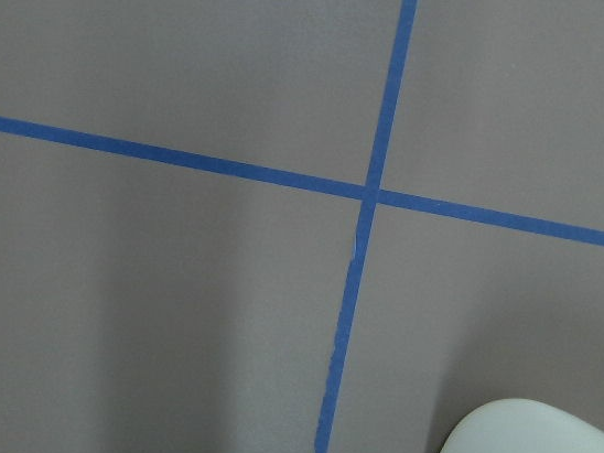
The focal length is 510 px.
Input: The surface at column 410, row 427 is how far from the camera? Give it in centimetres. Return JSON.
Output: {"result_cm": 35.9}
Input: distance from camera to the surface at column 186, row 43? Give it in centimetres. Return JSON.
Output: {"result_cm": 34.1}
Input: Distance of the surface at column 211, row 265 relative to the surface at column 478, row 239? Give it in centimetres. Return JSON.
Output: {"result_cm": 18.5}
Input: Find the distance between the surface at column 62, row 180 and the surface at column 410, row 427. Give it in centimetres. Return JSON.
Output: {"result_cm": 29.4}
Input: Guess how far the surface at column 121, row 131 is from the lens. Give it in centimetres. Return JSON.
Output: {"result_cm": 34.3}
Input: What's the camera's distance to the surface at column 62, row 180? Give it in centimetres. Return JSON.
Output: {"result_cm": 34.4}
Input: depth from camera for the surface at column 128, row 32
Give it in centimetres. Return JSON.
Output: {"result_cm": 33.9}
